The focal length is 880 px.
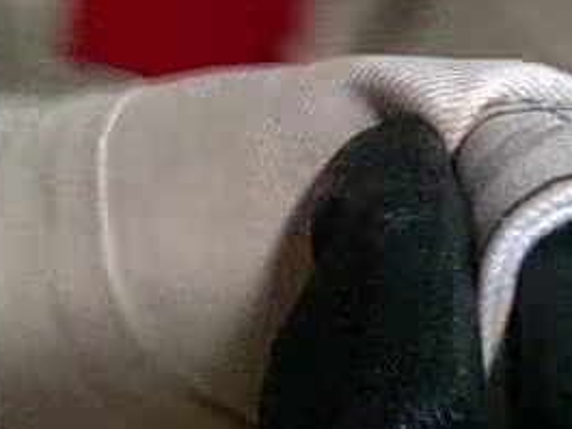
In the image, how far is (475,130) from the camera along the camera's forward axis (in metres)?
0.09

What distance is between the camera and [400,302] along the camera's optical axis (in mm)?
63

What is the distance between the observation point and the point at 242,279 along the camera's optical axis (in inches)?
3.98

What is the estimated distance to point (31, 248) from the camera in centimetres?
12.0

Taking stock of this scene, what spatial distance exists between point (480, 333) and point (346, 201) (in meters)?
0.01

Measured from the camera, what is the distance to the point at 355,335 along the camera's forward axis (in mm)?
63

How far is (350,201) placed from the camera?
2.80 inches

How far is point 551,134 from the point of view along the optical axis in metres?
0.08

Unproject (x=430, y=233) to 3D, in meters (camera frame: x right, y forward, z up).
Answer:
(0.011, 0.066, -0.001)

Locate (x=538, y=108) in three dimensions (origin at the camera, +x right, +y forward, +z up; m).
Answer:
(0.026, 0.088, 0.011)

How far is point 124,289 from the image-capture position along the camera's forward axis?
10.9cm

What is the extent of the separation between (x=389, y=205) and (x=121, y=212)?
5.1 centimetres

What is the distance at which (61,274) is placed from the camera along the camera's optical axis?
0.378 feet

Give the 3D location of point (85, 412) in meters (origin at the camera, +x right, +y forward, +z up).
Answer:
(-0.024, 0.114, -0.024)
